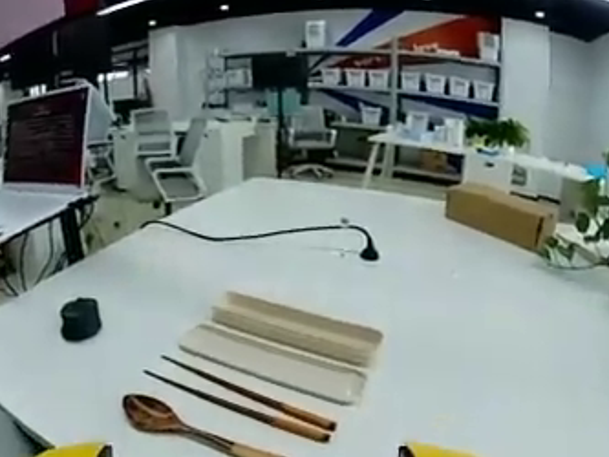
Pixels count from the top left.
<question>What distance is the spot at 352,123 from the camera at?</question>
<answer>Roughly 626.7 cm.</answer>
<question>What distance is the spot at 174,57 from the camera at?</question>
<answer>Roughly 599.3 cm.</answer>
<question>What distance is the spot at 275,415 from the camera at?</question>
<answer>Roughly 36.2 cm.</answer>
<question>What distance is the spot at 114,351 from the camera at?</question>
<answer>Roughly 43.8 cm.</answer>
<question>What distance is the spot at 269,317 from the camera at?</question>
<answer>Roughly 53.4 cm.</answer>
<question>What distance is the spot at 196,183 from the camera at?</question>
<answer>Roughly 283.7 cm.</answer>
